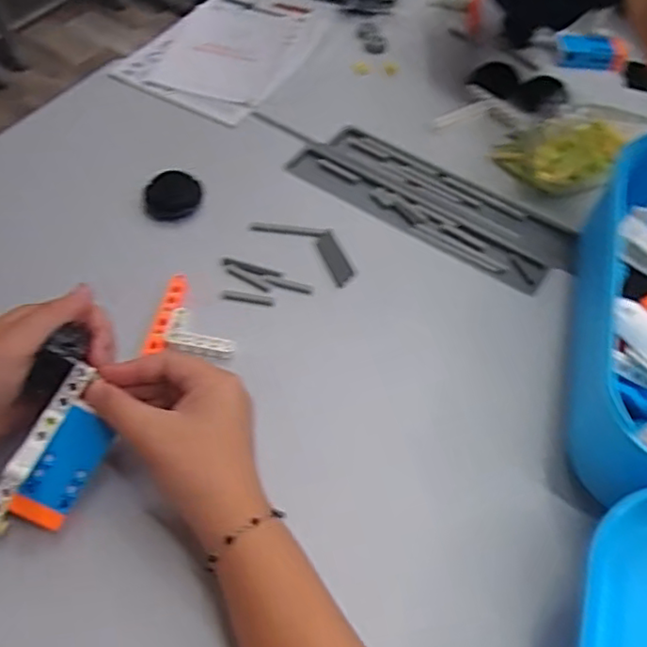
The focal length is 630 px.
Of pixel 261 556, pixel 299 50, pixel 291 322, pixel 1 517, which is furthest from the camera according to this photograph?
pixel 299 50

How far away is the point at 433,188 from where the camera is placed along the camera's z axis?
558 mm

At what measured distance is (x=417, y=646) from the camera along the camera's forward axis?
39.6cm

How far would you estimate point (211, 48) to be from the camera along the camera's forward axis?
0.649m

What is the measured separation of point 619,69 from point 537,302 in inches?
13.06

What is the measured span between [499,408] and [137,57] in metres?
0.468

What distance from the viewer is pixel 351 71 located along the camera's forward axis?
24.80 inches

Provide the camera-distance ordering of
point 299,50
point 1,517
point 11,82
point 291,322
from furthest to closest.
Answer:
1. point 11,82
2. point 299,50
3. point 291,322
4. point 1,517

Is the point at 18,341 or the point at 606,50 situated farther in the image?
the point at 606,50

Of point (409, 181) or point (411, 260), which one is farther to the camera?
point (409, 181)

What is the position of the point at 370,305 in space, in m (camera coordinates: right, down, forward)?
(0.036, -0.014, 0.485)

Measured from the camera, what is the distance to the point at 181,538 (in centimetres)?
37.9

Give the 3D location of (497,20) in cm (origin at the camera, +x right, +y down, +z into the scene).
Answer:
(18.0, -31.4, 65.6)

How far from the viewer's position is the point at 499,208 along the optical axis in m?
0.551

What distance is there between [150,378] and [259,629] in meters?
0.150

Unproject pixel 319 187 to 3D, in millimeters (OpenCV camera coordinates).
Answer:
(-4, -118, 551)

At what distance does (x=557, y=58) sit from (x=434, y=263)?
32.2 cm

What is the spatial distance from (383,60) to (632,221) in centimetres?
31.2

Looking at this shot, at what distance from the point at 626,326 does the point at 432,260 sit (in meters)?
0.152

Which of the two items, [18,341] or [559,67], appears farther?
[559,67]

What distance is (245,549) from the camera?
0.318 m

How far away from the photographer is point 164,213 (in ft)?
1.672

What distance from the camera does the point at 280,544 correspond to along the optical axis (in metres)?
0.321
